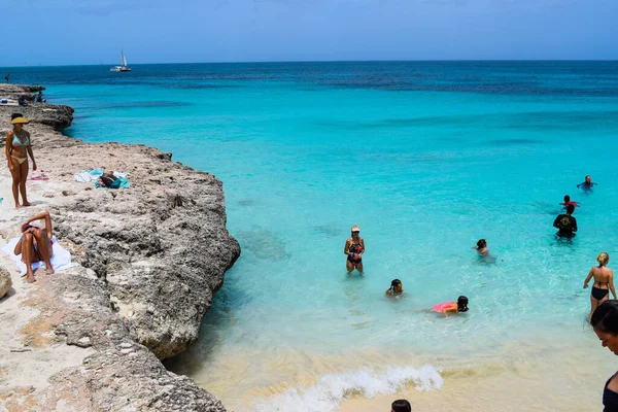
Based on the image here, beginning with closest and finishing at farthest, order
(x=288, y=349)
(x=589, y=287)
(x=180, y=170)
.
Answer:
1. (x=288, y=349)
2. (x=589, y=287)
3. (x=180, y=170)

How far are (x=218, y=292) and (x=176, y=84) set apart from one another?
7246 centimetres

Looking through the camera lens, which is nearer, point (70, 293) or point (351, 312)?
point (70, 293)

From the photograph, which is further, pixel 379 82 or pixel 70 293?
pixel 379 82

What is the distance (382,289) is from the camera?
380 inches

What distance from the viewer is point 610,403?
111 inches

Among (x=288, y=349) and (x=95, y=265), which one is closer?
(x=95, y=265)

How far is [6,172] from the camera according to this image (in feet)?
36.4

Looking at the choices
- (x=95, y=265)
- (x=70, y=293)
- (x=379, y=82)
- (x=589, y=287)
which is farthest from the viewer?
(x=379, y=82)

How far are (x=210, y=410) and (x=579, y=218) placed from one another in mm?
12546

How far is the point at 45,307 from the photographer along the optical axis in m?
5.28

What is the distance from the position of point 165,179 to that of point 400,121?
2496 centimetres

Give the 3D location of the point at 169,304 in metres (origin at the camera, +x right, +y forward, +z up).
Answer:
(-1.96, 6.84, -1.38)

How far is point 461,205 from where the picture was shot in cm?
1483

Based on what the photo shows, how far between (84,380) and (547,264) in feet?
31.5

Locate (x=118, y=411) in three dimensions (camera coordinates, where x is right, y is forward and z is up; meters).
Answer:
(-1.56, 4.00, -1.69)

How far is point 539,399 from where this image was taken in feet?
22.1

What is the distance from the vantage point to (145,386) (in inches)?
169

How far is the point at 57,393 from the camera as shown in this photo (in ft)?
13.6

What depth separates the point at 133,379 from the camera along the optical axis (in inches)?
171

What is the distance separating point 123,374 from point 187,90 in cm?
6366

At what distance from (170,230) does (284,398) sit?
354cm

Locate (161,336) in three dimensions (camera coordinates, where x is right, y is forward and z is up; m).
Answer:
(-1.93, 6.37, -1.70)
